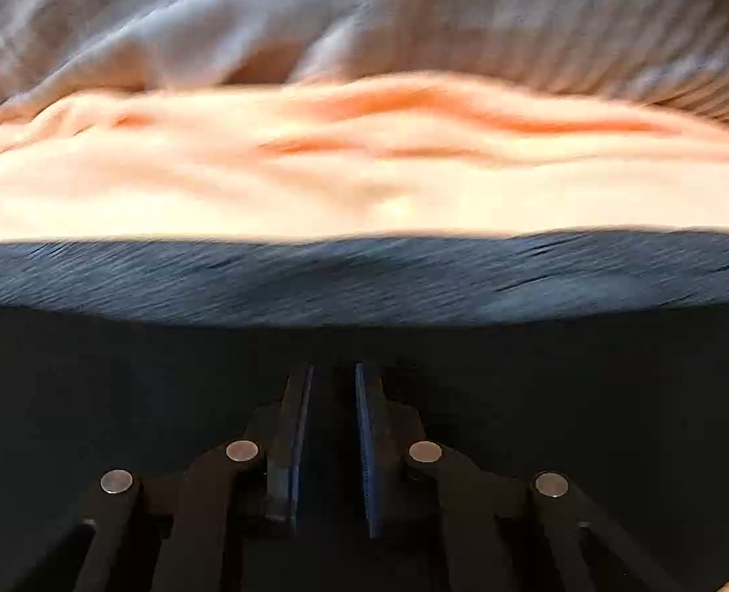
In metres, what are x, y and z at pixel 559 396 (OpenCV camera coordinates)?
(0.070, 0.037, 0.132)

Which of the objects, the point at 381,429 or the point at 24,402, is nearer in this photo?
the point at 381,429

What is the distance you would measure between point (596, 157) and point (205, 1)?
0.588 feet

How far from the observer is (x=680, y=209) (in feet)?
0.475

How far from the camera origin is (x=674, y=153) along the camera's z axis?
15.5cm

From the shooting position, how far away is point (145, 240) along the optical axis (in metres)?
0.148

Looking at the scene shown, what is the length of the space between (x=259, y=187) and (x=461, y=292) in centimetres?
8.7

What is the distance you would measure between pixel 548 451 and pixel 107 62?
0.246 meters

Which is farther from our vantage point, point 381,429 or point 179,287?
point 179,287

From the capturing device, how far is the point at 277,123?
160 millimetres

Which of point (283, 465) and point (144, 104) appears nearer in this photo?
point (283, 465)

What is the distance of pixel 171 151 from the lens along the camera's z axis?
157 millimetres

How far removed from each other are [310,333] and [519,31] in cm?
15.3

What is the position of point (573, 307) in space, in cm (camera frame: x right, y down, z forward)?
(8.0, 0.6, 14.3)

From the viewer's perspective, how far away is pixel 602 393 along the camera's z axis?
0.431ft

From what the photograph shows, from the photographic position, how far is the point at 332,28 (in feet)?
0.462

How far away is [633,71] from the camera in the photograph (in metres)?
0.151

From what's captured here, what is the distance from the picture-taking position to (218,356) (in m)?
0.143

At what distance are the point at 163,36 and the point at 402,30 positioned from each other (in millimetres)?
104

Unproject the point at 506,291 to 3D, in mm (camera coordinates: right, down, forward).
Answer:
(52, -1, 143)

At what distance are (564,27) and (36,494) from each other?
0.300 meters
